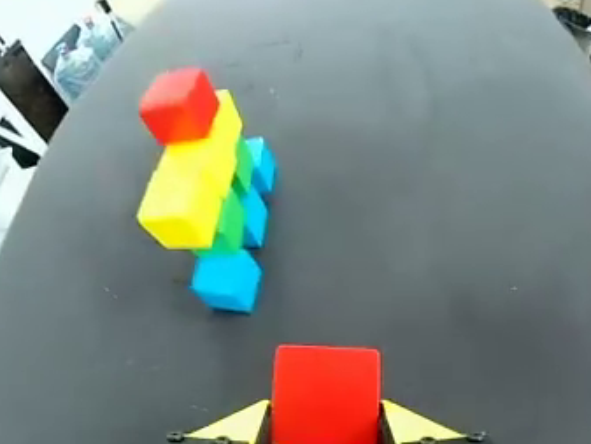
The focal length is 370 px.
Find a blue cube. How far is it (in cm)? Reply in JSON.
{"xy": [227, 276], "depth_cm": 21.4}
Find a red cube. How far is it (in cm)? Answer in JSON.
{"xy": [325, 385], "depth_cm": 10.5}
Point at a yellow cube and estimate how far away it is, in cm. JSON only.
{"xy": [179, 209], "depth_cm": 16.5}
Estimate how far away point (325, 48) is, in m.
0.353
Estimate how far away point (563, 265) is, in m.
0.214
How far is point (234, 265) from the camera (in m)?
0.217
